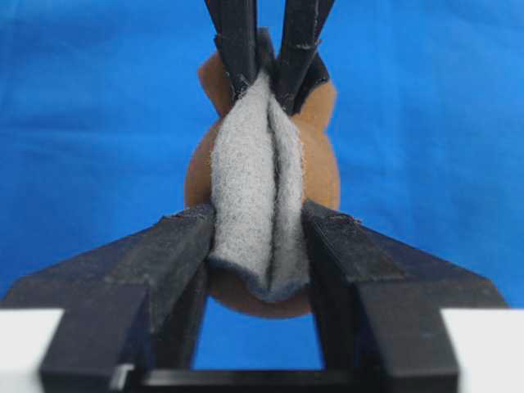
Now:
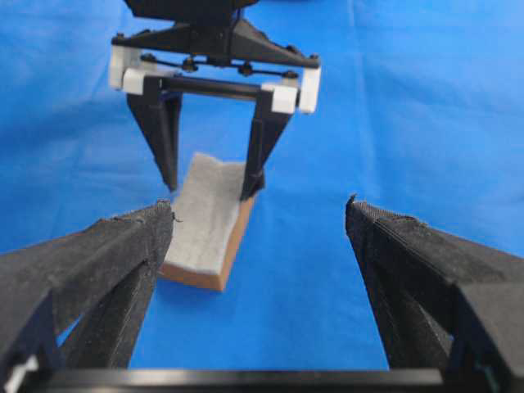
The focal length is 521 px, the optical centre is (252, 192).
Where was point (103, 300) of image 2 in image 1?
on the gripper
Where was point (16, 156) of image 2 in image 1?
out of view
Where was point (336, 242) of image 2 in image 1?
hidden
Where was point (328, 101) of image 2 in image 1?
[341, 23]
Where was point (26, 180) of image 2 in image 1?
out of view
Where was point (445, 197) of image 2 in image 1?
[489, 171]
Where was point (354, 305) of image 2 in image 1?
hidden
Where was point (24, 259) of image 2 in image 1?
on the gripper
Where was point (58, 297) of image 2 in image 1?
on the gripper
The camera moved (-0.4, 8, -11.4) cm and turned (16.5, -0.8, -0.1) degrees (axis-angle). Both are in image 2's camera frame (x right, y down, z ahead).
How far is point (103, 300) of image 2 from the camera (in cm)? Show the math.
Same point in image 1: it moves with the camera, so can't triangulate
Depth ≈ 13.6 cm
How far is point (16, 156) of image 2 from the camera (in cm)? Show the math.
Same point in image 1: out of view, so can't triangulate
Depth ≈ 48.0 cm
